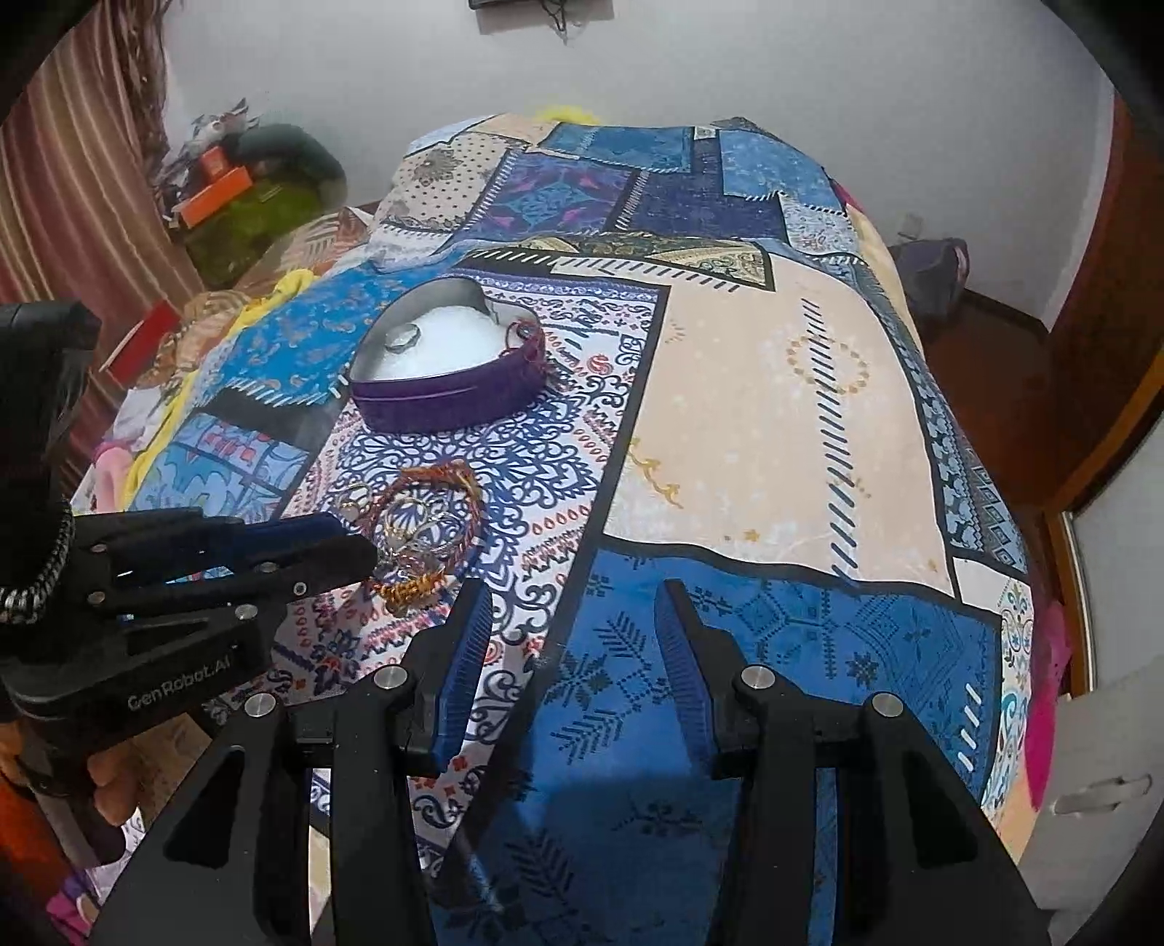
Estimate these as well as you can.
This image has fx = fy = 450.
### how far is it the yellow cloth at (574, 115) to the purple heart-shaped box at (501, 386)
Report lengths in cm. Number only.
142.2

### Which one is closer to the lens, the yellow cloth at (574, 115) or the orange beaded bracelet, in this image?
orange beaded bracelet

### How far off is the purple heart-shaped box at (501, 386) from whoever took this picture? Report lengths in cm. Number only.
20.8

